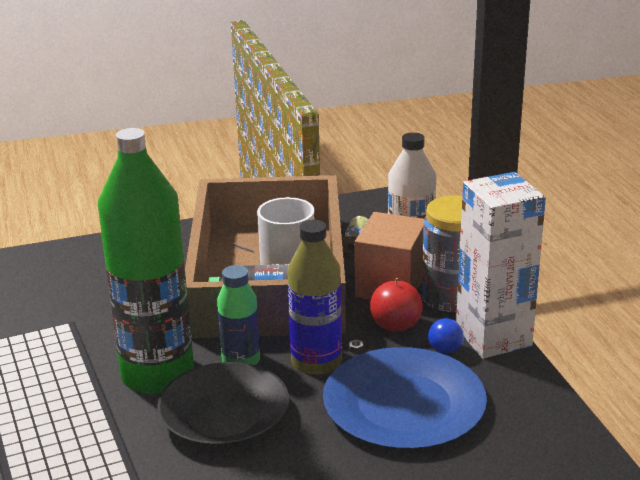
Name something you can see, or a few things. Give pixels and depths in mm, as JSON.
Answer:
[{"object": "plate", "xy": [223, 402], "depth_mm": 1256}]

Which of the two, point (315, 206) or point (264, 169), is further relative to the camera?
point (264, 169)

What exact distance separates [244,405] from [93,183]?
2.524m

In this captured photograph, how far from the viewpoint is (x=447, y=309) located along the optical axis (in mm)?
1404

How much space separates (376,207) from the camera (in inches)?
65.87

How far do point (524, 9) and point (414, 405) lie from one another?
1.469 metres

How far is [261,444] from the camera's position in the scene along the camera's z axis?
1.196 m

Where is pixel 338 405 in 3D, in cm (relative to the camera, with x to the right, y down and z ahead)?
(2.1, 18.6, 123.4)

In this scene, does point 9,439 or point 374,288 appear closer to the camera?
point 9,439

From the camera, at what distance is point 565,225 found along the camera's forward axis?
333.5cm

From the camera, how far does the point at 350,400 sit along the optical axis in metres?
1.248

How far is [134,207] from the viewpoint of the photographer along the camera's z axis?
1.165 meters

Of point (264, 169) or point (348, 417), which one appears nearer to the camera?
point (348, 417)

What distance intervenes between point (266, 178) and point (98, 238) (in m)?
0.262

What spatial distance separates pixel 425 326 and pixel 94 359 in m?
0.414

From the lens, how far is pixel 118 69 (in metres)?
3.935

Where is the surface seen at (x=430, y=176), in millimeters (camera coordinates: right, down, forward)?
(147, -85, 1460)

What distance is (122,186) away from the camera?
3.825 feet
